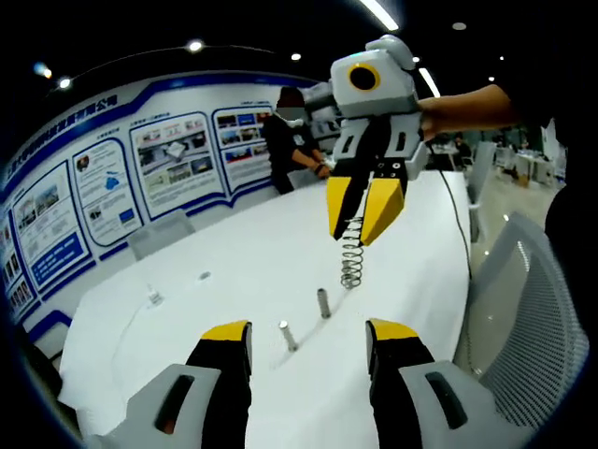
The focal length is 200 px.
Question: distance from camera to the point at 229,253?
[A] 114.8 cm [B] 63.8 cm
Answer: [B]

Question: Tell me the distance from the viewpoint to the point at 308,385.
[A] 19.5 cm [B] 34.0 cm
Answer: [A]

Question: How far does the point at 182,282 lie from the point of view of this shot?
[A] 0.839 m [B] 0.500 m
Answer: [B]

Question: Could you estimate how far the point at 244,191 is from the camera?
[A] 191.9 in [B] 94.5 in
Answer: [B]

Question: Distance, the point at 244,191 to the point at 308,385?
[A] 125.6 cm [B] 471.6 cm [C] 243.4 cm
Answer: [C]

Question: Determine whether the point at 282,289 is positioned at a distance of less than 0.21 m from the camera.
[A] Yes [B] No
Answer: [B]

